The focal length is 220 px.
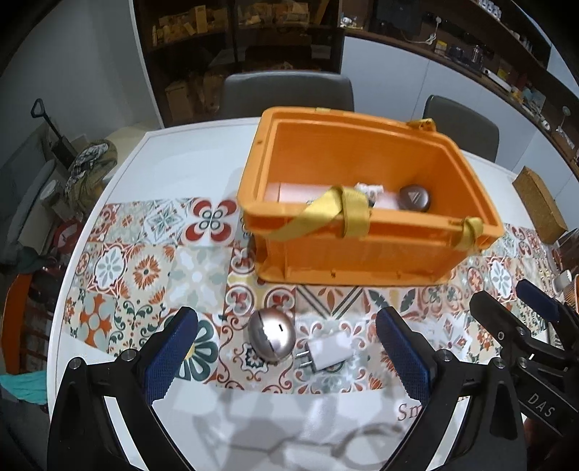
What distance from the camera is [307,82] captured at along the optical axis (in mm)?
493

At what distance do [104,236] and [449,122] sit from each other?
0.96 m

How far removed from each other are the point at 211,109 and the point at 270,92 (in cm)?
65.6

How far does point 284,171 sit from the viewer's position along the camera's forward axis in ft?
1.14

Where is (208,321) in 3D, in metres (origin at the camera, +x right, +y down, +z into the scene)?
(-0.102, 0.097, 0.265)

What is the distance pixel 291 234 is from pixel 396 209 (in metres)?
0.26

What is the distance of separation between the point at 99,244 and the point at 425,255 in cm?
54.2

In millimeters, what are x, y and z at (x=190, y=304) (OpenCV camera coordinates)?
(-131, 79, 275)

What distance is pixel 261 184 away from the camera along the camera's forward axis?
0.660 feet

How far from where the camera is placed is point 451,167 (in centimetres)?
25.0

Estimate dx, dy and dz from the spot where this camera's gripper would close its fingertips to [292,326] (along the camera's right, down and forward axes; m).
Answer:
(0.007, 0.057, 0.114)

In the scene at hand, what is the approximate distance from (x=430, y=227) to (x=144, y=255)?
39.0 cm

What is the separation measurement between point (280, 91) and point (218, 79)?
0.59m

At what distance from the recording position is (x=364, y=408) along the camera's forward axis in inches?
8.12

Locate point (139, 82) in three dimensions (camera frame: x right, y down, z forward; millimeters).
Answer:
(-940, -1040, 884)

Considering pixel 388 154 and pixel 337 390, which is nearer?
pixel 337 390

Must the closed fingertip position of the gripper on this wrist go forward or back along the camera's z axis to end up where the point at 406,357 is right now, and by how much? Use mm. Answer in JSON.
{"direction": "back", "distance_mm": 56}

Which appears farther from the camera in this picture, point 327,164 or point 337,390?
point 327,164

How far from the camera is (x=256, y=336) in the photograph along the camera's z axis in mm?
231

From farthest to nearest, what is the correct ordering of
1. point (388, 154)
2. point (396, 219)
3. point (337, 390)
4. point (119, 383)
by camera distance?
1. point (388, 154)
2. point (337, 390)
3. point (396, 219)
4. point (119, 383)

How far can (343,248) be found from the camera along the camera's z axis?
0.729 ft

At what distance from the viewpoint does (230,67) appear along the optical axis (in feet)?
2.76

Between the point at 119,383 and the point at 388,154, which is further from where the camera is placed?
the point at 388,154

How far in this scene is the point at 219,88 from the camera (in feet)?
2.85

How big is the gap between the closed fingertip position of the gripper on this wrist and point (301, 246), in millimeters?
100

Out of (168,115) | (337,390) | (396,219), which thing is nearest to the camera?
(396,219)

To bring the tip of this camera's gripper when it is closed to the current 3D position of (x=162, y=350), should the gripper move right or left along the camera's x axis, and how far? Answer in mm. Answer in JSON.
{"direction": "left", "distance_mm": 50}
